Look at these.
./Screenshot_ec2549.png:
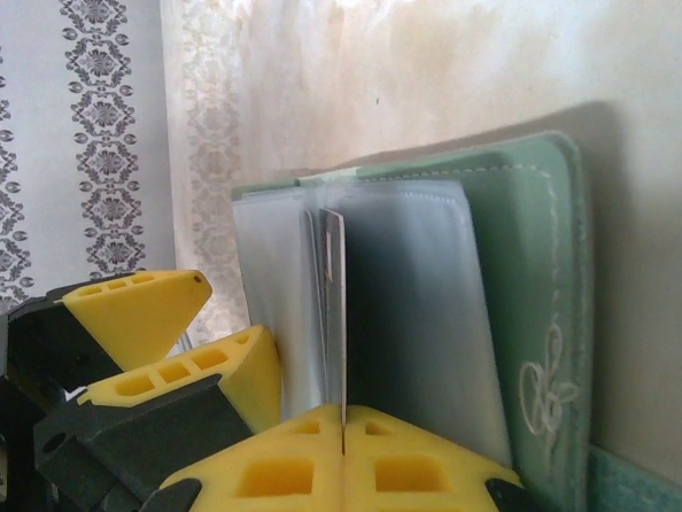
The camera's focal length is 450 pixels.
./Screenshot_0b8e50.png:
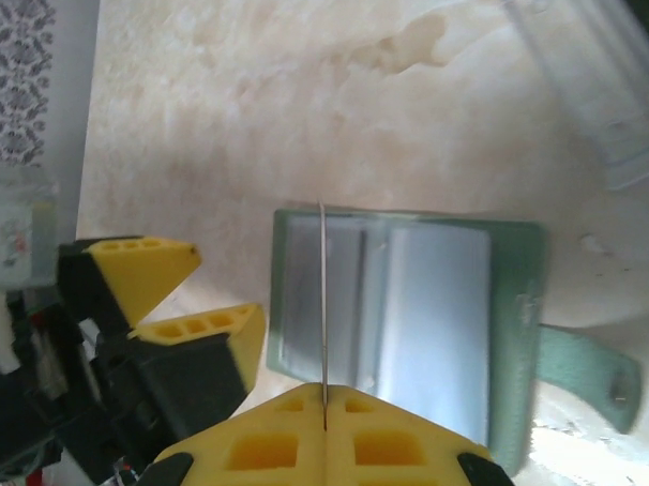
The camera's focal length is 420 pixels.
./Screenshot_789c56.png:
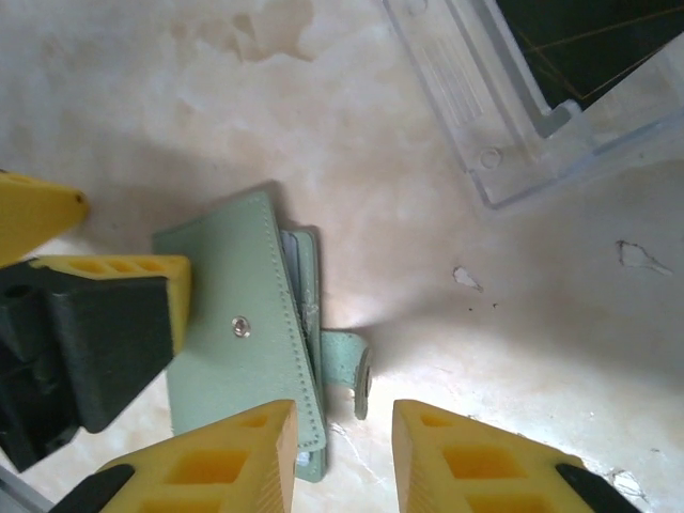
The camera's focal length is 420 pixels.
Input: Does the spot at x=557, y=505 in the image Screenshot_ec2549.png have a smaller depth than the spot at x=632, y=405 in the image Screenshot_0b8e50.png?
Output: yes
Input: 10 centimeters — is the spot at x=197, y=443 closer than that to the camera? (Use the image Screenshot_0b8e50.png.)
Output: yes
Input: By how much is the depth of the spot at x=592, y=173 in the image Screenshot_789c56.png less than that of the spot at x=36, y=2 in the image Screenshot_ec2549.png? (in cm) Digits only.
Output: 37.6
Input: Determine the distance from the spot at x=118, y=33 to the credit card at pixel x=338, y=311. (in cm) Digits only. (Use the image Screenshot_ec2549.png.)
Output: 59.2
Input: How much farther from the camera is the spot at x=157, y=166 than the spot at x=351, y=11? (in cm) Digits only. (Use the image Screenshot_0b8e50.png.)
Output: 17.1
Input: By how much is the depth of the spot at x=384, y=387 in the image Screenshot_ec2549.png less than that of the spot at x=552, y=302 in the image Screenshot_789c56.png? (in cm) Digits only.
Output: 3.2
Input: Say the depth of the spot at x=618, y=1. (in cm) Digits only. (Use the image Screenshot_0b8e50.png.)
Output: 15.2
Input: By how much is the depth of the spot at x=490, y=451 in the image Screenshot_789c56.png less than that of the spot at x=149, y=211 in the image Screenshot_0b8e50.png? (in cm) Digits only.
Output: 35.4
